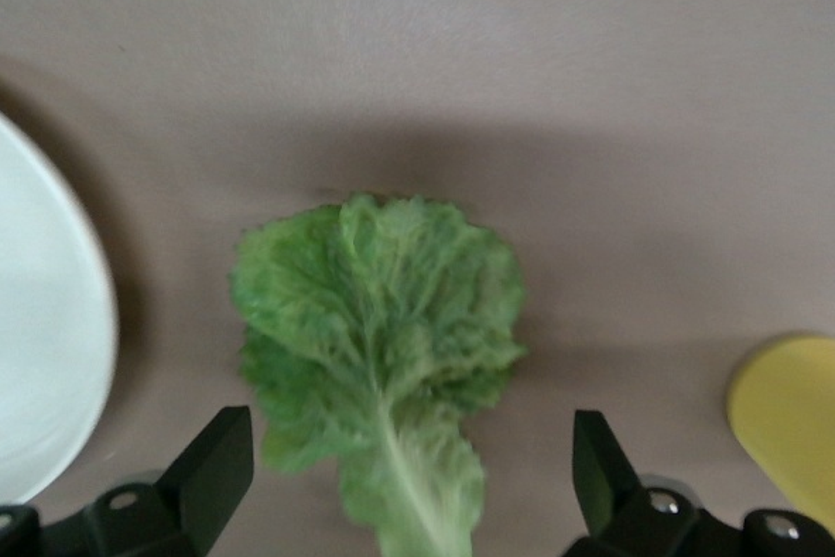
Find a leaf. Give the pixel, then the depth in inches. (376, 314), 8in
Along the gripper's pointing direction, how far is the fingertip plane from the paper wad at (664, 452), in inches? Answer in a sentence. I can't find the paper wad in this picture.
